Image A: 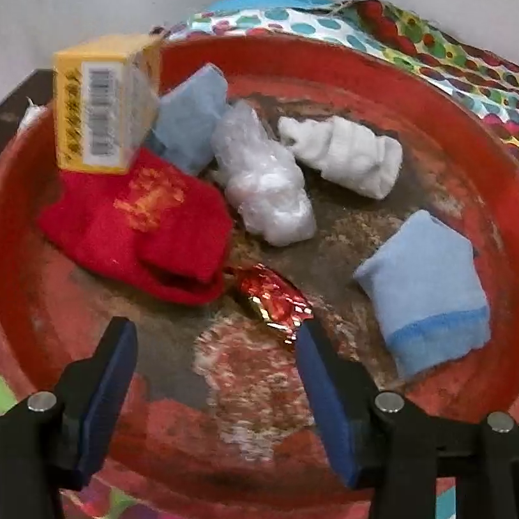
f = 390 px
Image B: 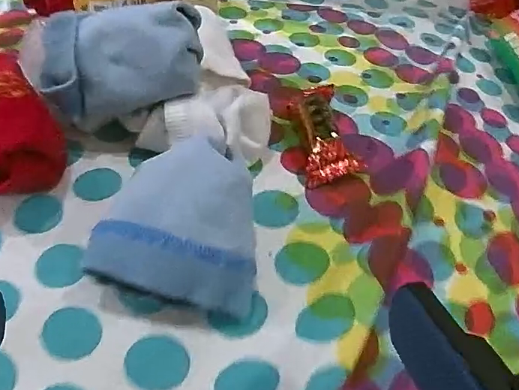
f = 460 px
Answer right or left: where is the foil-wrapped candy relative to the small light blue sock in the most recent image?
right

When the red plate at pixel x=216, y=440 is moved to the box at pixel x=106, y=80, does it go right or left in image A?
left

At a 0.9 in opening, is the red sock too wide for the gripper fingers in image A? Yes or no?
yes

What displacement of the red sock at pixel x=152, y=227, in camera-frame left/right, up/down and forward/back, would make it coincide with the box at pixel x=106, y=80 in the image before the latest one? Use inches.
0.6 in left / 2.2 in up / 0.9 in back

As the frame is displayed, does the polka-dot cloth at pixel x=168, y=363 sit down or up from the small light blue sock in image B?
down

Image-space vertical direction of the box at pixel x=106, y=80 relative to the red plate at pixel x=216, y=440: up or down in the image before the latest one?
up

